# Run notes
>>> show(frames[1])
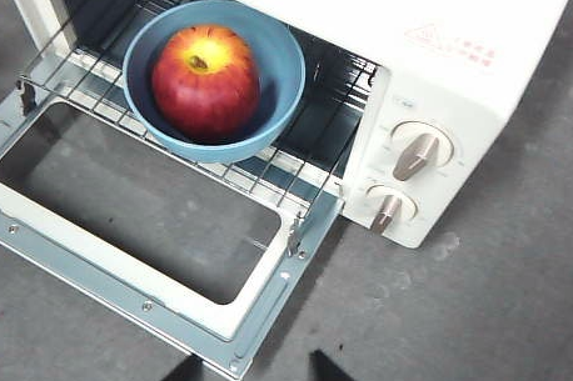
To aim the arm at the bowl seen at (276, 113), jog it 1.5 centimetres right and 1.0 centimetres up.
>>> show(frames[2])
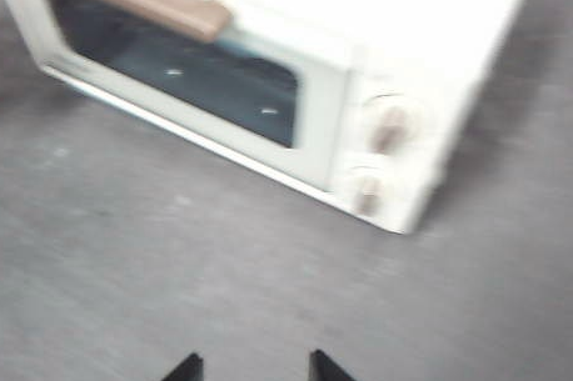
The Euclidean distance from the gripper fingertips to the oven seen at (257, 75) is 30.9 centimetres.
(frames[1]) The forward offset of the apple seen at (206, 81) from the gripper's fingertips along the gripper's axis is 26.9 centimetres.
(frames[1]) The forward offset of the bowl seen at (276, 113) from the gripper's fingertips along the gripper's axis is 28.9 centimetres.
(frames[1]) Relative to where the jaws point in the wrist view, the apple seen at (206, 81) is 3.3 centimetres up.
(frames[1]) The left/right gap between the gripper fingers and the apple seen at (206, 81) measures 3.0 centimetres left.
